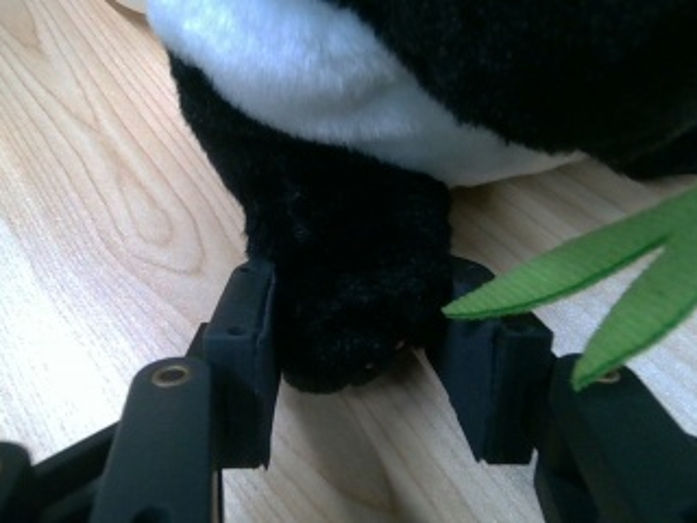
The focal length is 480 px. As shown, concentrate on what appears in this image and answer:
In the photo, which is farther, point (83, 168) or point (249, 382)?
point (83, 168)

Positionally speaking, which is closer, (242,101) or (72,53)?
(242,101)

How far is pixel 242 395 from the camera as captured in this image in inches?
2.73

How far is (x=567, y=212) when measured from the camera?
0.451 ft

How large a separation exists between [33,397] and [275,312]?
0.247ft

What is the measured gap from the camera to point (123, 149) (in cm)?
14.7

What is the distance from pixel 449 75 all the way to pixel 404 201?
0.033 m

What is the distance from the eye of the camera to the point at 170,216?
0.446ft

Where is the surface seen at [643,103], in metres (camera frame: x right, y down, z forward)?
(0.029, -0.016, 0.049)

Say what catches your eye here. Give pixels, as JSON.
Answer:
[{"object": "green felt leaf", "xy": [665, 260]}]

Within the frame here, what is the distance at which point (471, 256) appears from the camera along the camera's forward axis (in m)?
0.131

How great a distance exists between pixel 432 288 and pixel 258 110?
0.042 metres

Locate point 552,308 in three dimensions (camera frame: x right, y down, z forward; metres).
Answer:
(0.052, 0.012, 0.124)

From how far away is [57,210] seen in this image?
0.137m

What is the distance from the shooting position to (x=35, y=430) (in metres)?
0.109

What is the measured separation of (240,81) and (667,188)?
0.132 m

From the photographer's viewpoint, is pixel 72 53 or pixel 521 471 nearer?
pixel 521 471

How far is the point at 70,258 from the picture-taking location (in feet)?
0.425
